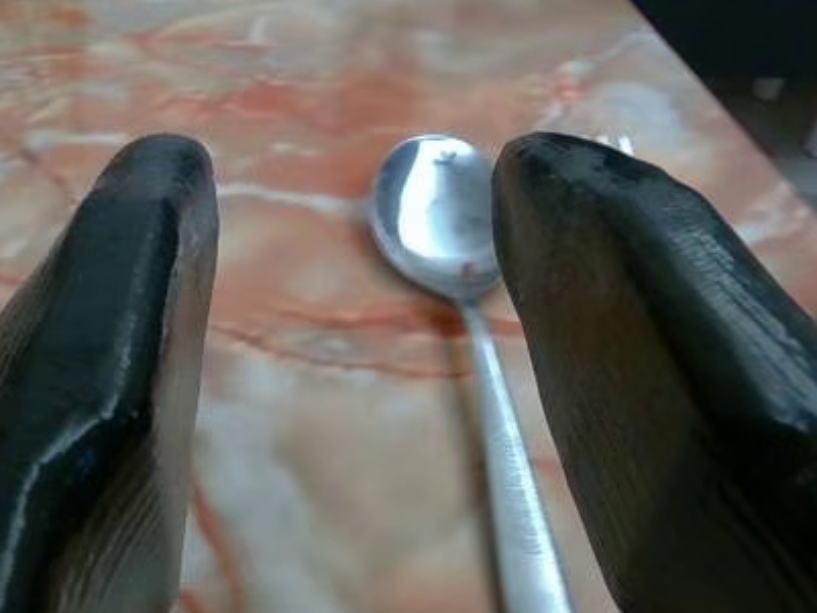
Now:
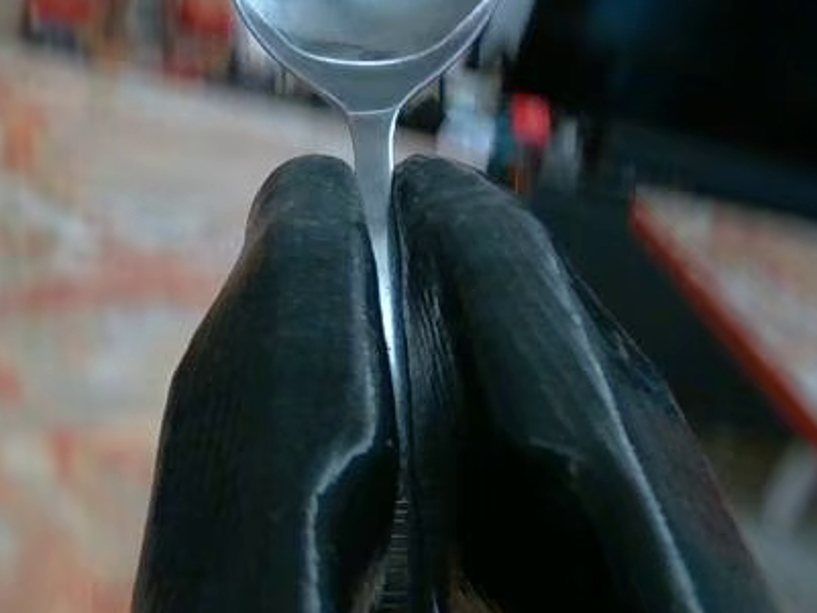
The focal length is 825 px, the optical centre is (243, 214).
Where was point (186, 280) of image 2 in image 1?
out of view
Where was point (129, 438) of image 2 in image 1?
[194, 29]
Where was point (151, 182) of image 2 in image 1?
out of view
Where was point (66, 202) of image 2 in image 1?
out of view
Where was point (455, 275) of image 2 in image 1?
on the gripper
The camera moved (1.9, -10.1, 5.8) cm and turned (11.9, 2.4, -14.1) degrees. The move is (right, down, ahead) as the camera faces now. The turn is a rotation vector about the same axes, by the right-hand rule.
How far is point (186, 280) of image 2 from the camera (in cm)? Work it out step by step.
Match in image 1: out of view, so can't triangulate
Estimated depth: about 45.8 cm
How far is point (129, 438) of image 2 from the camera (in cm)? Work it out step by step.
Match in image 1: (194, 29)
Lens distortion: small
With the camera's turn undone = (194, 29) rotated by (-11.9, -2.4, 14.1) degrees = (186, 191)
Shift in y = 191 - 438 = -247 px
Pixels from centre = 191 - 214 = -23 px
Depth = (focal length * move down - pixels from centre * move ahead) / shift = (825 * (-10.1) - (-23) * 5.8) / (-247) = (-8332.5 - (-133.4)) / (-247) = -8199.1 / (-247) = 33.2 cm
